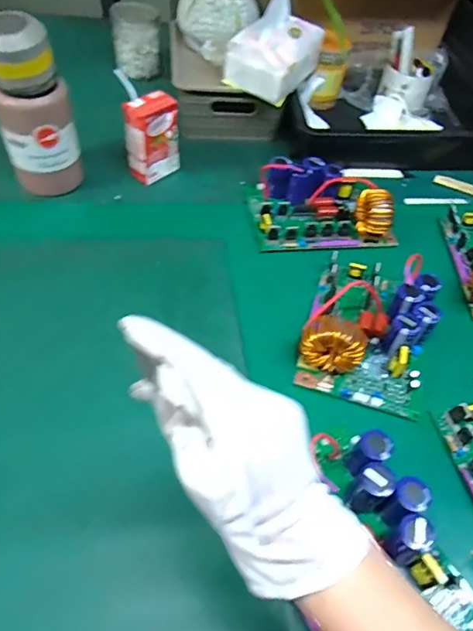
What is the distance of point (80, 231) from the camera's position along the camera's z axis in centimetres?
59.3

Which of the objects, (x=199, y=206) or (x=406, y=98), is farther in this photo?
(x=406, y=98)

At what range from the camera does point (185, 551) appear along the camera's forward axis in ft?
1.343

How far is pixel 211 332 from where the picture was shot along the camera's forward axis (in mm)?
543

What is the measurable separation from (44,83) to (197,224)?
0.242m

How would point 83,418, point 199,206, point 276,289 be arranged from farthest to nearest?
point 199,206 → point 276,289 → point 83,418

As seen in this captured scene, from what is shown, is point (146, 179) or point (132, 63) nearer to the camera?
point (146, 179)

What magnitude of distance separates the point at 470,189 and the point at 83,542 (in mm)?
719

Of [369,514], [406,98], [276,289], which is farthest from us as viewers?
[406,98]

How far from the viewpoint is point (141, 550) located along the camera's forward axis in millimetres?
411

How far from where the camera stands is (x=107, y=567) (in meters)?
0.403

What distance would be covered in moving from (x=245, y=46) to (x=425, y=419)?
55.4 centimetres

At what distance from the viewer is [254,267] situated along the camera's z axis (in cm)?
60.4

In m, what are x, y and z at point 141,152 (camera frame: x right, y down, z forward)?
(-0.132, -0.225, 0.655)

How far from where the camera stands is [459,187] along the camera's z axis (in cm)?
74.3

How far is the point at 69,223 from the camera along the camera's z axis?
597 millimetres

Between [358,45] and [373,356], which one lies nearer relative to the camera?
[373,356]

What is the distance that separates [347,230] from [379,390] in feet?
0.787

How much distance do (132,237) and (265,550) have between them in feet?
1.487

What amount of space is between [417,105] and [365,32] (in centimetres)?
16.4

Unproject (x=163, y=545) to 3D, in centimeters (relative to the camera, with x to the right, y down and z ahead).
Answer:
(-6.5, 20.6, 41.4)

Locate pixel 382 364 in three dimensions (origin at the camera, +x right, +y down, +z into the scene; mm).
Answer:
(162, 55, 517)

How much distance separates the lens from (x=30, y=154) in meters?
0.599
